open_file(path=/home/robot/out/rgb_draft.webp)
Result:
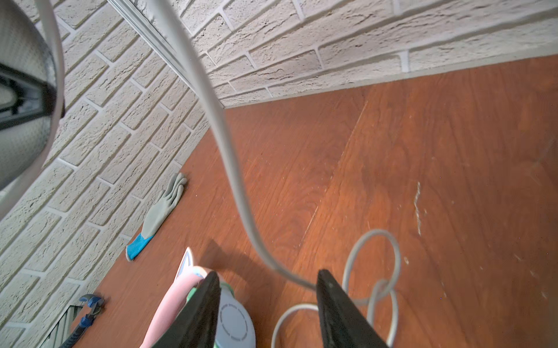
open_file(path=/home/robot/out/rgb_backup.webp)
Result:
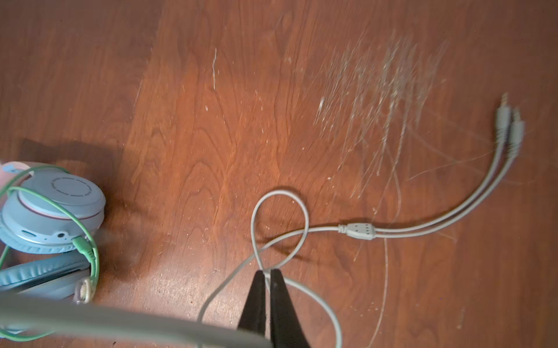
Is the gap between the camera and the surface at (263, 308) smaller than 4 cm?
No.

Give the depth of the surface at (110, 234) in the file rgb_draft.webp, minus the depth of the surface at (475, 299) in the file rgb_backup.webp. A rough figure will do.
42 cm.

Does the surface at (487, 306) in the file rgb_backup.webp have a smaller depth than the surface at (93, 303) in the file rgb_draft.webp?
Yes.

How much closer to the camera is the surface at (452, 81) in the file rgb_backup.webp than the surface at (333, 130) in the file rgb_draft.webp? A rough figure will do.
10 cm.

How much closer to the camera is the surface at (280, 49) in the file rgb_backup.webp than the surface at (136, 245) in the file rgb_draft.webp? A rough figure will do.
25 cm.

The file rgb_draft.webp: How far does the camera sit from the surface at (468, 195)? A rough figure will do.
About 17 cm.

